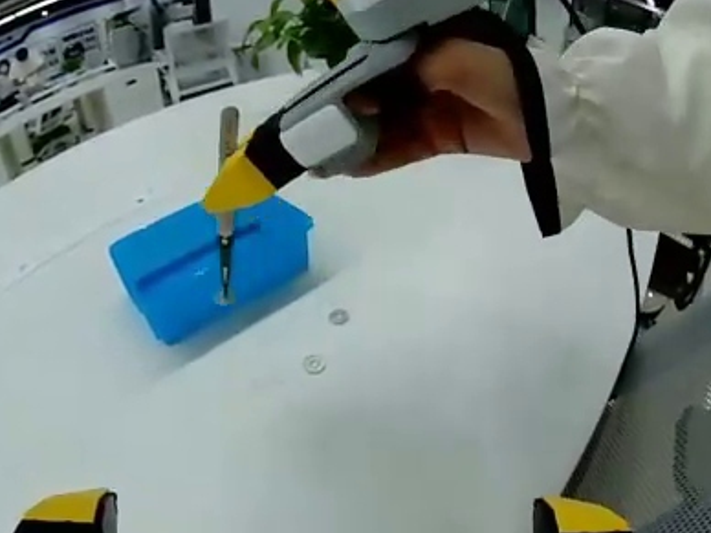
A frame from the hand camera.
Operator: How far away does pixel 77,114 sit from the point where this was shot?
A: 18 feet
B: 10 feet
Robot: B
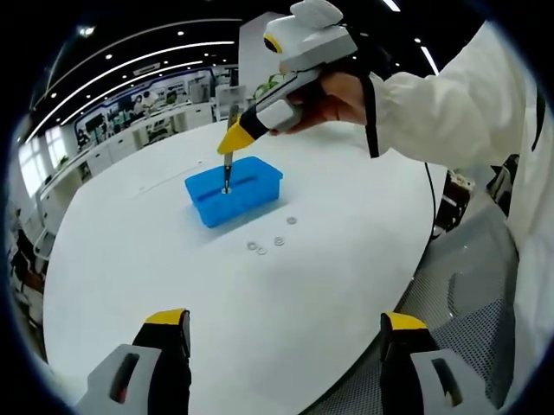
Operator: How far away does pixel 324,151 sit from the point where this was shot?
A: 1 foot
B: 2 feet
Robot: B
